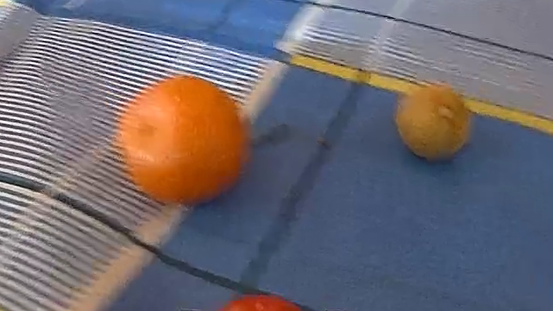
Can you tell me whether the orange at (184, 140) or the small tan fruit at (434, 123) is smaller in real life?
small tan fruit
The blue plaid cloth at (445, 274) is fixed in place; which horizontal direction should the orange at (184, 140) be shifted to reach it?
right
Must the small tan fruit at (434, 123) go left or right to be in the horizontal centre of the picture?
left
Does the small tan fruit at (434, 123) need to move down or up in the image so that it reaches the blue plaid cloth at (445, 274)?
down
